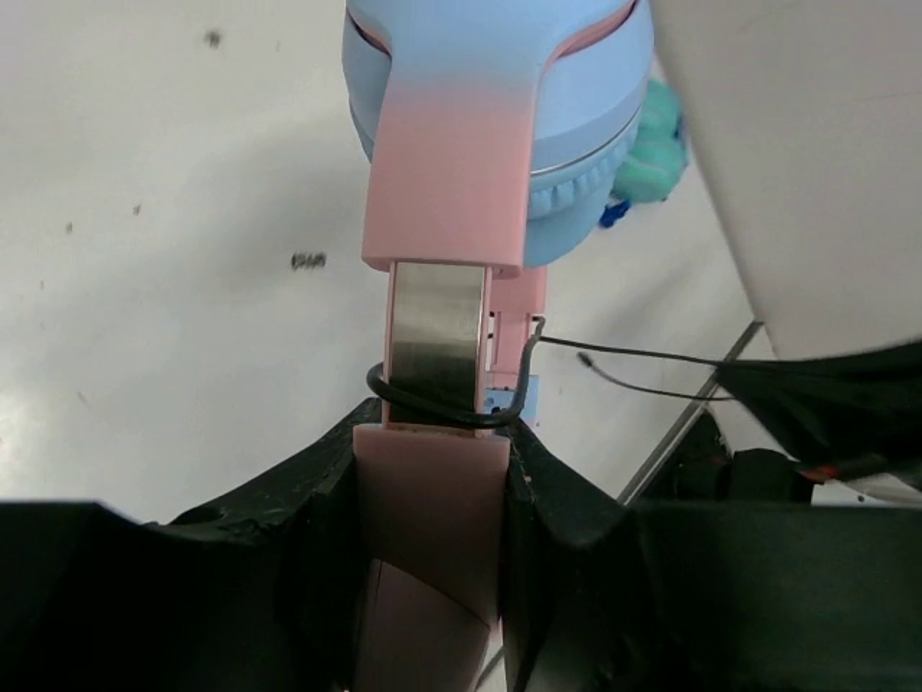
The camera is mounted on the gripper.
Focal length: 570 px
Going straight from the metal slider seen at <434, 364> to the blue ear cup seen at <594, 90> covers 7 cm.
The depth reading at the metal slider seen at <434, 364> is 10 cm.
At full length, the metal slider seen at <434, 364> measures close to 2 cm.
